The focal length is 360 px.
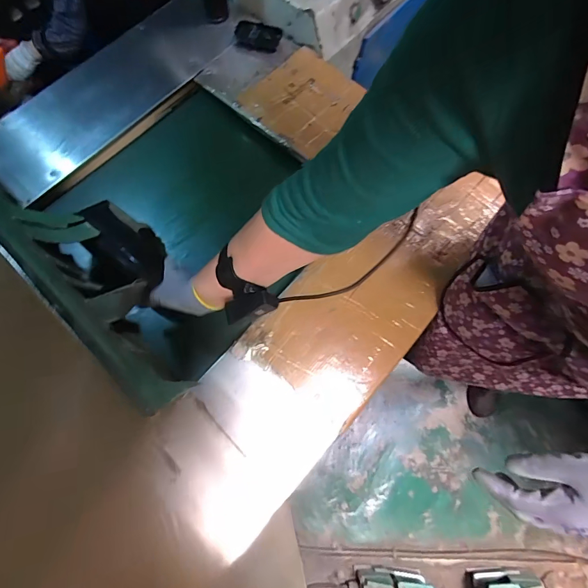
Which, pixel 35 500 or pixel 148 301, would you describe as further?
pixel 148 301

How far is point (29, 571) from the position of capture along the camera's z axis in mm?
405

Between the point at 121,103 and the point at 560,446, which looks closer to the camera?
the point at 121,103

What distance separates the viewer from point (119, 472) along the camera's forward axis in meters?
0.528

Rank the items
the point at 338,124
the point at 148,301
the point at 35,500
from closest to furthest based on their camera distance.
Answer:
the point at 35,500, the point at 148,301, the point at 338,124

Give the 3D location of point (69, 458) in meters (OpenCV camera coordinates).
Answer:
(-0.309, 0.222, 0.489)

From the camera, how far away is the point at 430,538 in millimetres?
1302

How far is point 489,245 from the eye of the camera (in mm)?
548

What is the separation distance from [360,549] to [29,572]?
1.117 m

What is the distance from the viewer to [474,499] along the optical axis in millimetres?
1357

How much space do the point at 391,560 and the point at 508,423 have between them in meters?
0.609

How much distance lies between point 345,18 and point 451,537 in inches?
62.10

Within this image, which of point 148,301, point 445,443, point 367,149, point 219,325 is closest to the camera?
point 367,149

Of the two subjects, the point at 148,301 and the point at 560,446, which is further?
the point at 560,446

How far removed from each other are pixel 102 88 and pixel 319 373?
83.1cm

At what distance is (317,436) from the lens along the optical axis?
0.630m

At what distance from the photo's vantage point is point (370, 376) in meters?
0.665

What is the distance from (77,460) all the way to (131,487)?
87 mm

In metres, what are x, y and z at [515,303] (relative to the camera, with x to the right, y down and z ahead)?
(0.265, 0.008, 0.473)

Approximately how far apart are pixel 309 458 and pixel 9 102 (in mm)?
1786

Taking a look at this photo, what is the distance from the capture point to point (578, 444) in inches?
54.92

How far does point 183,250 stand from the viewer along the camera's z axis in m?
0.736

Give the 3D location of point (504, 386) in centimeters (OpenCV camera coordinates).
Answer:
(40.9, 17.7, 78.3)
